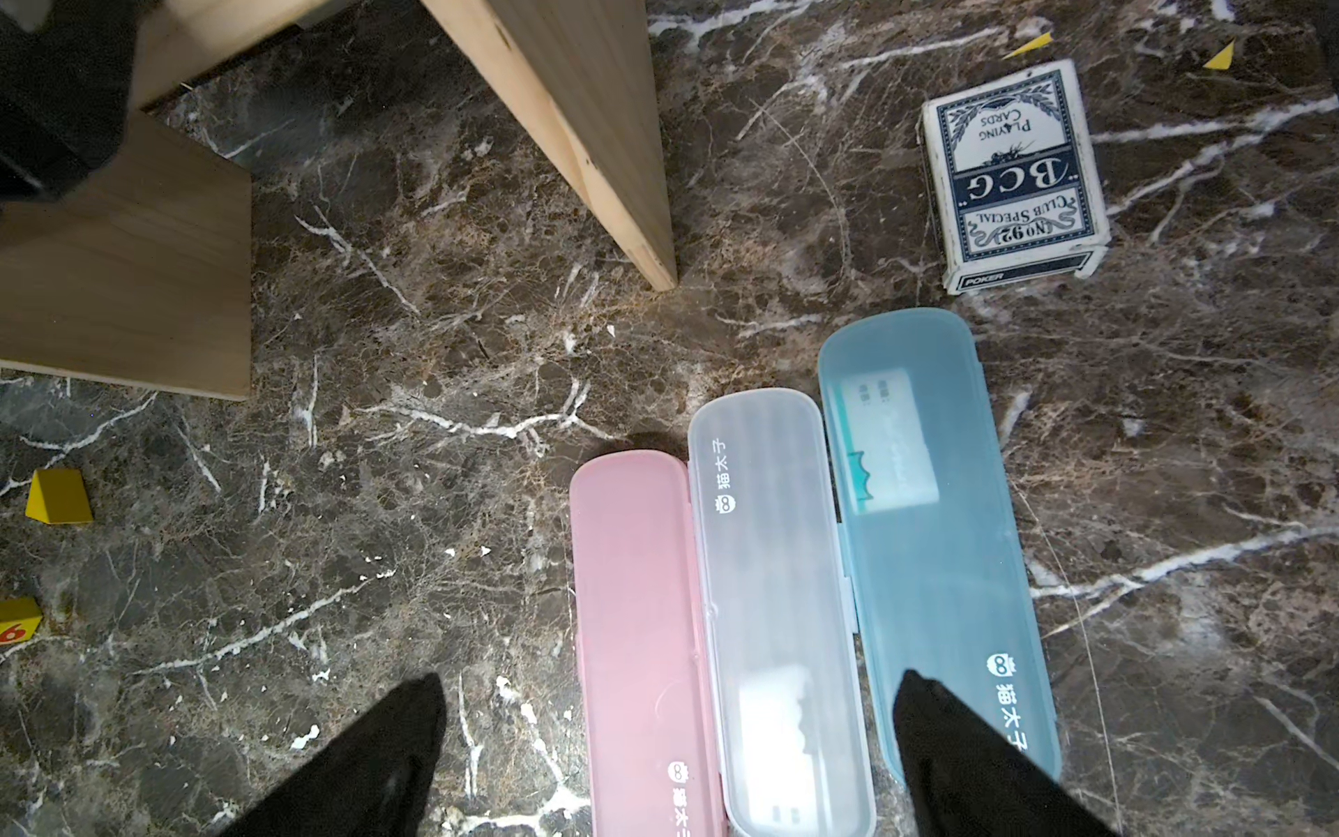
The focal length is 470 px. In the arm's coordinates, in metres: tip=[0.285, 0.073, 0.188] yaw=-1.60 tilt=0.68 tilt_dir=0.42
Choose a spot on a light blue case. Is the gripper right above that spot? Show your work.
Light blue case: pixel (932, 556)
Where the gripper would land: (769, 575)
Offset right in the picture ≈ 0.078 m
Offset up in the picture ≈ 0.012 m
Picture right, in the arm's axes = (cos(yaw), sin(yaw)) = (cos(-1.60), sin(-1.60)) = (-0.029, -1.000)
Picture up, in the arm's axes = (-sin(yaw), cos(yaw)) = (1.000, -0.029)
Move = offset right × picture right + offset up × picture up = 0.078 × (-0.029, -1.000) + 0.012 × (1.000, -0.029) = (0.010, -0.078) m
Target = tip + move = (0.285, 0.073) + (0.010, -0.078) = (0.295, -0.005) m
Length of the move = √(0.010² + (-0.078)²) = 0.079 m
Lined up (within 0.02 m)? 0.079 ≥ 0.02, so no
